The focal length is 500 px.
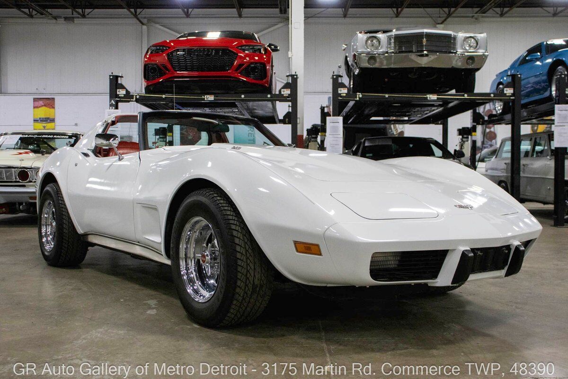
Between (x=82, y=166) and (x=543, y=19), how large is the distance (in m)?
20.0

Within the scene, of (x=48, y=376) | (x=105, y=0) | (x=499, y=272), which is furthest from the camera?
(x=105, y=0)

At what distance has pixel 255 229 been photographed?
7.02 feet

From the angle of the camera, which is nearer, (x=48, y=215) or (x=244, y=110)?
(x=48, y=215)

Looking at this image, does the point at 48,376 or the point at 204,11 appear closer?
the point at 48,376

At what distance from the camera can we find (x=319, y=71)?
741 inches

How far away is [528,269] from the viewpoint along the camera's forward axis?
13.6 feet

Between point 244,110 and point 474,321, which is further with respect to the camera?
point 244,110

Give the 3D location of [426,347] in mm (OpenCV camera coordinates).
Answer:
(627, 695, 2191)

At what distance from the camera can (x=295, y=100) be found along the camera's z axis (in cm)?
661

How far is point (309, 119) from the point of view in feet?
62.7

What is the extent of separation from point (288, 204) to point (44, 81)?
63.9 ft

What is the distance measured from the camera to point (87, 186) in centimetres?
344

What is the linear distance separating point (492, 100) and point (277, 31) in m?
12.8

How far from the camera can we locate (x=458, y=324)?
2564 millimetres

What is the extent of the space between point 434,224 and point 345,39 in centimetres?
1765

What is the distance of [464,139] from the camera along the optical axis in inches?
388

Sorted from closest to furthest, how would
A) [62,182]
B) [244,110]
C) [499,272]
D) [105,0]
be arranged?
[499,272] → [62,182] → [244,110] → [105,0]

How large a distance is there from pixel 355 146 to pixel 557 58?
318 cm

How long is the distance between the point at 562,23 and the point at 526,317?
1978 cm

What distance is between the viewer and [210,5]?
18.2 m

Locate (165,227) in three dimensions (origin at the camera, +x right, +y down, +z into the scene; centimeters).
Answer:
(-63, 20, 266)

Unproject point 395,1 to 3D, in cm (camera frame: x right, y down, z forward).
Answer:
(405, -684, 1809)
